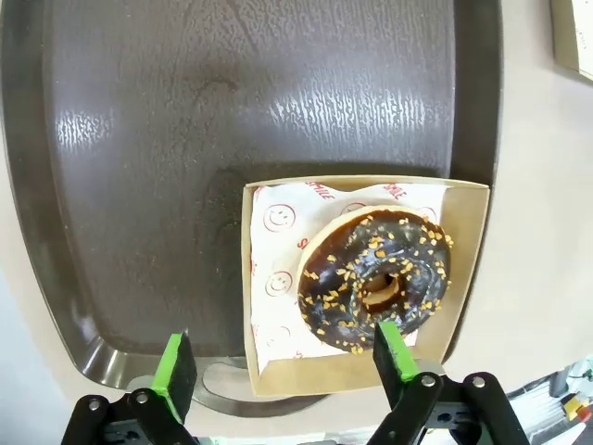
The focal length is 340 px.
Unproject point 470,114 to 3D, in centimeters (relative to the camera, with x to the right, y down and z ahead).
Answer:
(10.7, -6.8, 17.2)

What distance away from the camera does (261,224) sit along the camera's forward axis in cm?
17.3

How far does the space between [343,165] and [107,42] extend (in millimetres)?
156

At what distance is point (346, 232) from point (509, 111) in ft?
0.486

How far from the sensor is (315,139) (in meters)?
0.181

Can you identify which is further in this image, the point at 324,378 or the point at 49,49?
the point at 324,378

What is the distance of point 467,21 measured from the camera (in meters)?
0.153

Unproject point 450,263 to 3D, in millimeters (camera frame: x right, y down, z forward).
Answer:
(97, 21, 187)

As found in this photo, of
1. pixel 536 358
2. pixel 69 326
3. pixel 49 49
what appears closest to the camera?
pixel 49 49

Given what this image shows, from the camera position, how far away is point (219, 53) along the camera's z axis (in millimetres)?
160

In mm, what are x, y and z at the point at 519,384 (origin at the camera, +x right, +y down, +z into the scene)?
(274, 186, 306)

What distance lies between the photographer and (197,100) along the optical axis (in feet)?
0.554

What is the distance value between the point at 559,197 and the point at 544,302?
0.362ft

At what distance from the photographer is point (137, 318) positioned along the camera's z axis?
0.723 ft

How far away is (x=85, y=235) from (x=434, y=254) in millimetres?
216

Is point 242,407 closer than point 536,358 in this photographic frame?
Yes

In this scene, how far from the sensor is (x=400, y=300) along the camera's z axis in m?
0.184

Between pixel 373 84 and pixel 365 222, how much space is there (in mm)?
77

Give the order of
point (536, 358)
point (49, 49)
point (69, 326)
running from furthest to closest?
1. point (536, 358)
2. point (69, 326)
3. point (49, 49)

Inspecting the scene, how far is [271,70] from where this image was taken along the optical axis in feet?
0.543

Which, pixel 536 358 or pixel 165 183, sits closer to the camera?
pixel 165 183

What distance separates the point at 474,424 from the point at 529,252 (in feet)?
0.699

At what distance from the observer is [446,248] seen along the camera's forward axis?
180mm
